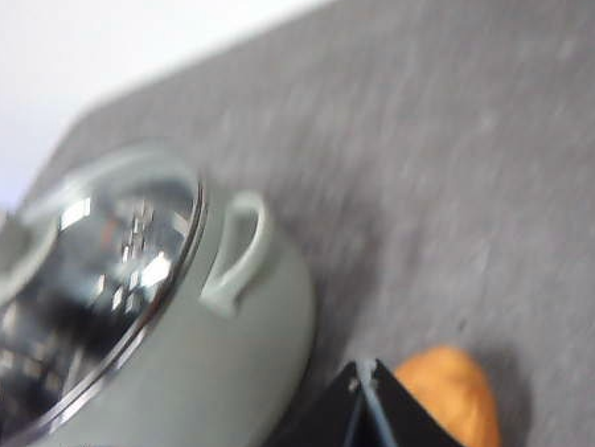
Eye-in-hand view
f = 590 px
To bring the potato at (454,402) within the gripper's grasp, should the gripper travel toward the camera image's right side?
Yes.

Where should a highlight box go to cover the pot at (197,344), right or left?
Left.

